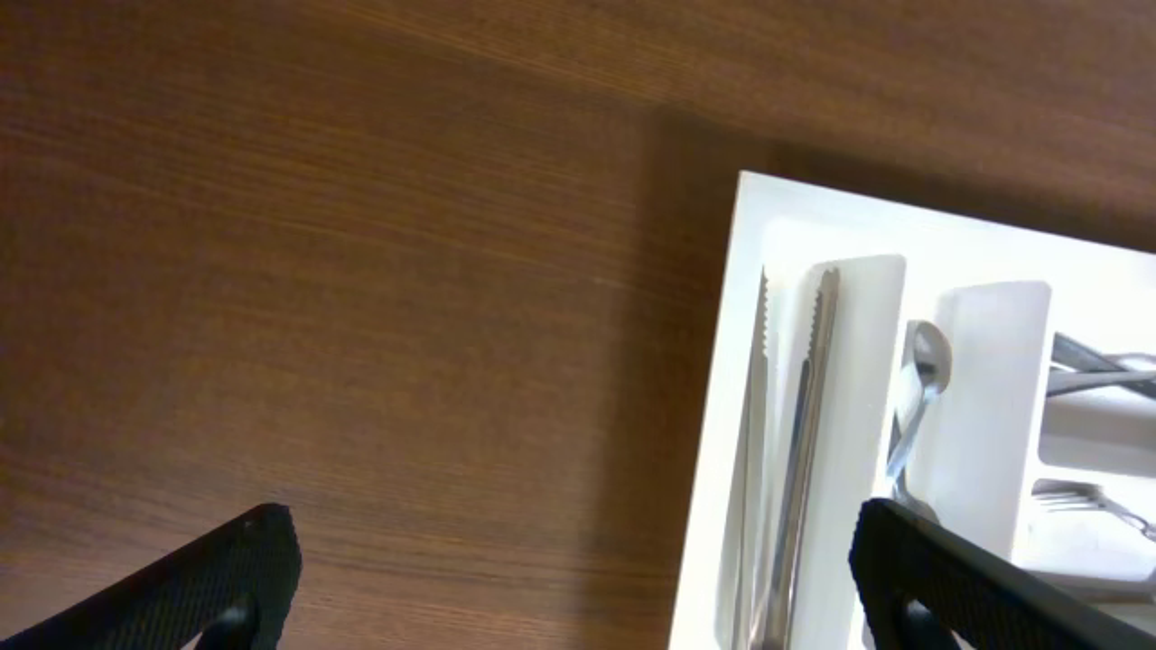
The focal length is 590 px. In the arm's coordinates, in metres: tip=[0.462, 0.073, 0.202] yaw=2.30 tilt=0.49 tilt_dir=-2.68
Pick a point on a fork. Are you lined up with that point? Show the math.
Fork: pixel (1066, 497)
Going straight down, the gripper lands at: (520, 397)
Gap right in the picture: about 0.322 m
Gap up in the picture: about -0.061 m
Picture right, in the arm's axes = (cos(yaw), sin(yaw)) = (cos(2.30), sin(2.30)) = (-0.666, 0.746)
Picture up, in the arm's axes = (-sin(yaw), cos(yaw)) = (-0.746, -0.666)
Move = gap right * picture right + gap up * picture up = 0.322 * (-0.666, 0.746) + (-0.061) * (-0.746, -0.666) = (-0.169, 0.281) m
Goal = tip + move = (0.462, 0.073) + (-0.169, 0.281) = (0.293, 0.354) m
Length of the move = sqrt((-0.169)^2 + 0.281^2) = 0.328 m
Lined up (within 0.02 m)? 0.328 >= 0.02, so no
